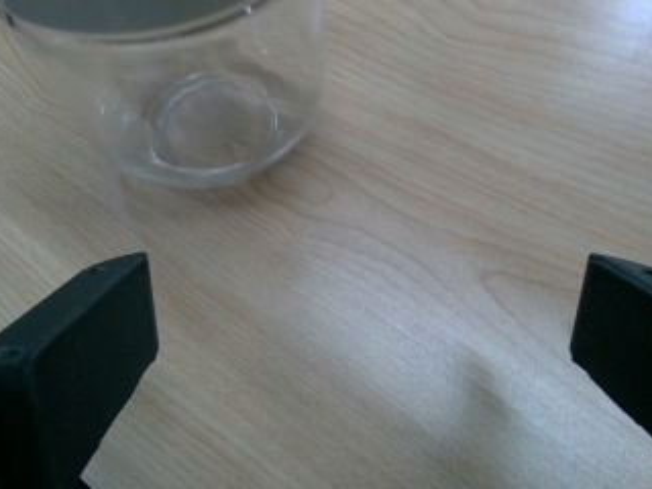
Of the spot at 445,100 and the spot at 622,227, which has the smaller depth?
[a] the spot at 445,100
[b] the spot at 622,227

[b] the spot at 622,227

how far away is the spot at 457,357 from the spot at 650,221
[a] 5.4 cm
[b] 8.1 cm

[b] 8.1 cm

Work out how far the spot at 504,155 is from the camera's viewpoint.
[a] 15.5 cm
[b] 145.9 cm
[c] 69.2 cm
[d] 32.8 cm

[a] 15.5 cm

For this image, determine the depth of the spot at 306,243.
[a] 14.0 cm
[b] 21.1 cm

[a] 14.0 cm

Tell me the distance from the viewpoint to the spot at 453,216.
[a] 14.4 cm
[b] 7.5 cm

[a] 14.4 cm

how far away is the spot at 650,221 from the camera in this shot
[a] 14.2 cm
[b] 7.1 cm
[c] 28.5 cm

[a] 14.2 cm

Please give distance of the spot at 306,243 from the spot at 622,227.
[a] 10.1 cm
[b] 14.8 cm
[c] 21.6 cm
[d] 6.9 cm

[a] 10.1 cm

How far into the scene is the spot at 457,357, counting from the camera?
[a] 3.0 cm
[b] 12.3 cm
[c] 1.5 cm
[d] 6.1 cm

[b] 12.3 cm

